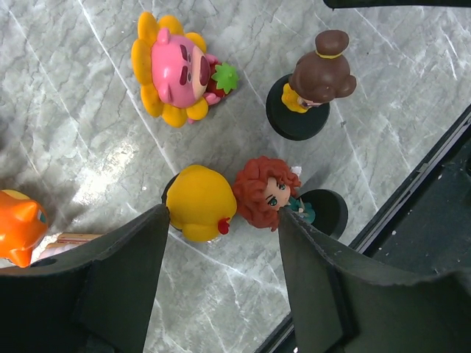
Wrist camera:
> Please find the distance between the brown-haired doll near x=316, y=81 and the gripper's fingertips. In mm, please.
Looks like 85 millimeters.
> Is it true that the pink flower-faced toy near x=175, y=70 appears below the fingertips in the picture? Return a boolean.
False.
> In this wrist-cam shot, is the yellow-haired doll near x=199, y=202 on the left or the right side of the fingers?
Going by the photo, left.
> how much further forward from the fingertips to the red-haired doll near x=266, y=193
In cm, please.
Roughly 2.2 centimeters ahead of the tips.
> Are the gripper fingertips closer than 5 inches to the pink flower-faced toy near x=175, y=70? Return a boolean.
True
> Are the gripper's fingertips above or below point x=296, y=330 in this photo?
In the photo, the gripper's fingertips are above point x=296, y=330.
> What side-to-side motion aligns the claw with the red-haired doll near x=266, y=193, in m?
0.025 meters right.
